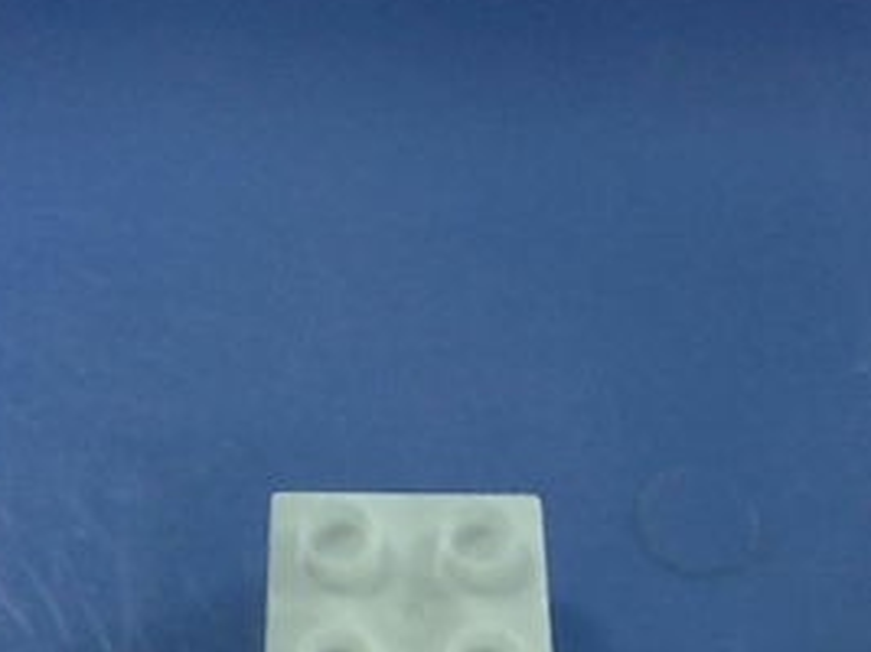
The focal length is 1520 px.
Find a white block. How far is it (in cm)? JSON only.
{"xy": [406, 598], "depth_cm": 17.2}
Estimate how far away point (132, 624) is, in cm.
18.7
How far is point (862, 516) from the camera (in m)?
0.204
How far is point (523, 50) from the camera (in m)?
0.244
